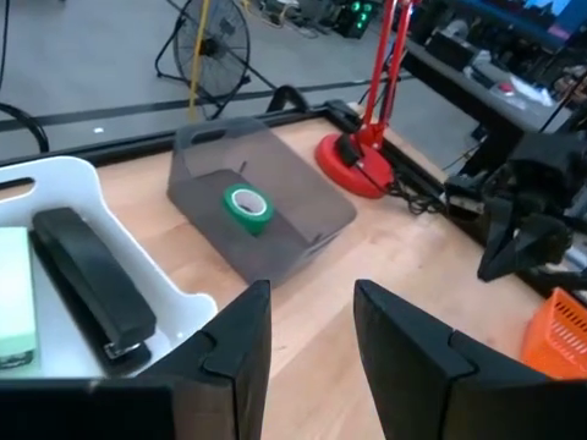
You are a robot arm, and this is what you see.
To bring the stapler into the middle of the view after focusing on the green roll, should I tell the operator to pan right or left?
left
Which way do you tap the green roll, left or right in this view, to close the gap between it and the stapler?
left
A time-of-flight sensor at the camera times light round trips. Which gives the longer round trip: the green roll or the stapler?
the green roll
For the green roll and the stapler to be equally far from the camera by moving only the green roll, should the green roll go away from the camera or toward the camera?
toward the camera
